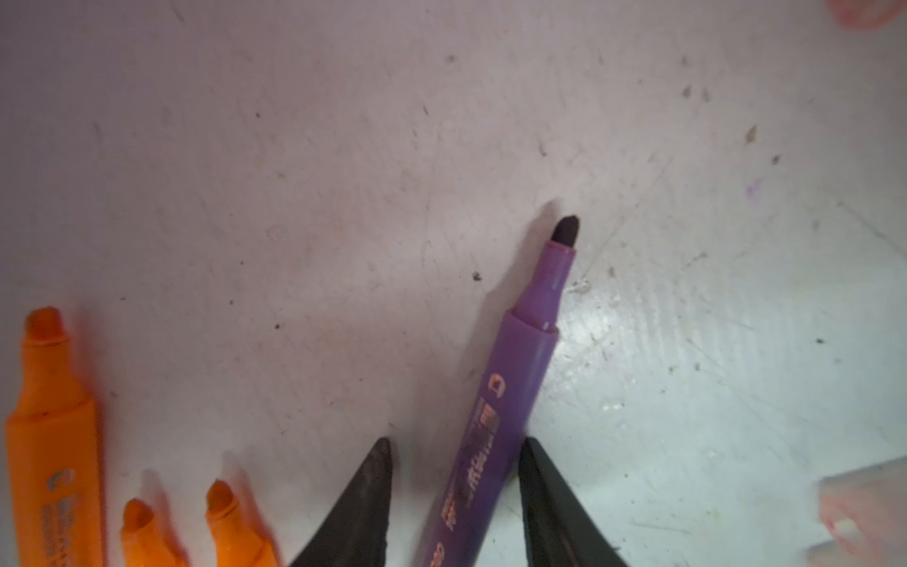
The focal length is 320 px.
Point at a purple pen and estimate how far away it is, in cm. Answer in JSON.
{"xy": [527, 335], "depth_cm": 7.6}
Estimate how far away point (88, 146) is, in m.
0.079
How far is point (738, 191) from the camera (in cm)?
8.3
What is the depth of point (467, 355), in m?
0.092
